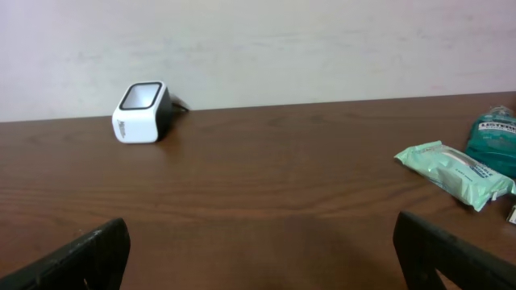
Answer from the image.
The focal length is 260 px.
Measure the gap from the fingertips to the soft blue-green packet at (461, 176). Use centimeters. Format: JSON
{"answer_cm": 32.7}
